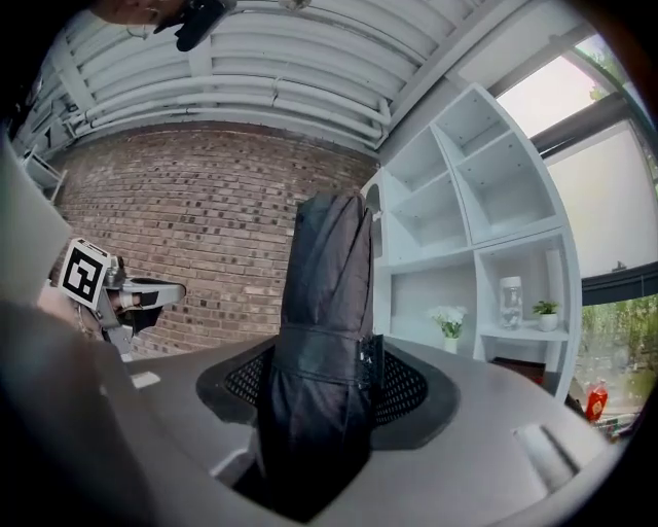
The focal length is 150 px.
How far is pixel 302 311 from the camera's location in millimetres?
91

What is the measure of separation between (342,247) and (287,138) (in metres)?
1.552

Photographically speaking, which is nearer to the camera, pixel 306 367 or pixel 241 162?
pixel 306 367

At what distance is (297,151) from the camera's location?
1160mm

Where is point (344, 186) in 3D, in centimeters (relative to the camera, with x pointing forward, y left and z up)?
(124.8, -15.4, 63.3)

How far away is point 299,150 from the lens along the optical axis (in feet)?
3.829

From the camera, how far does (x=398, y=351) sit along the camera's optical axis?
0.078 metres

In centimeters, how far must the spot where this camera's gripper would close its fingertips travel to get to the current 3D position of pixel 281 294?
90.9

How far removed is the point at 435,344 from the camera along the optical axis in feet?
2.225

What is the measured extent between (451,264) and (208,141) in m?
1.884

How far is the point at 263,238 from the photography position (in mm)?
971

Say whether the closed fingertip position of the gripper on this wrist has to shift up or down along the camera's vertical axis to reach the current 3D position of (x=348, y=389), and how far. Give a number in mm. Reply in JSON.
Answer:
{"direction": "down", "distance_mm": 19}

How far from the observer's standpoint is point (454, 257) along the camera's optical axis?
0.489 m

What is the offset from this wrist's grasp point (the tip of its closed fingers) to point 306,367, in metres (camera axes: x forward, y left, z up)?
(-0.030, 0.004, -0.007)

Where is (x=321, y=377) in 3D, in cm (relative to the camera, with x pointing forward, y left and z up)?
(7.4, 0.3, -6.4)

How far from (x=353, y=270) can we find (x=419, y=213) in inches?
35.37

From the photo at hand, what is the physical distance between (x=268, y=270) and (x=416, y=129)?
162.9cm

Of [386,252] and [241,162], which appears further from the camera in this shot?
[241,162]

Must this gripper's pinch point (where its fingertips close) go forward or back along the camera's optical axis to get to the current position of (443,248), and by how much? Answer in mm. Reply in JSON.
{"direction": "forward", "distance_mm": 592}

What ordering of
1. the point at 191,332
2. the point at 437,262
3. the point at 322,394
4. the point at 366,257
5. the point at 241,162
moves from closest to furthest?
the point at 322,394, the point at 366,257, the point at 437,262, the point at 191,332, the point at 241,162

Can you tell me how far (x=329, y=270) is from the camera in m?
0.095

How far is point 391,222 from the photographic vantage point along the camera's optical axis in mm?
797

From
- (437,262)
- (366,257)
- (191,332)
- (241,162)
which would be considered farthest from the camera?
(241,162)

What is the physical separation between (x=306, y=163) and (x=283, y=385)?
1.417m

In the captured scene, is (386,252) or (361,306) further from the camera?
(386,252)

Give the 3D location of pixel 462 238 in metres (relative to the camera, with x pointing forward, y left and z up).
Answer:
(0.601, -0.647, 0.108)

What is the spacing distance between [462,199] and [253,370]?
0.669m
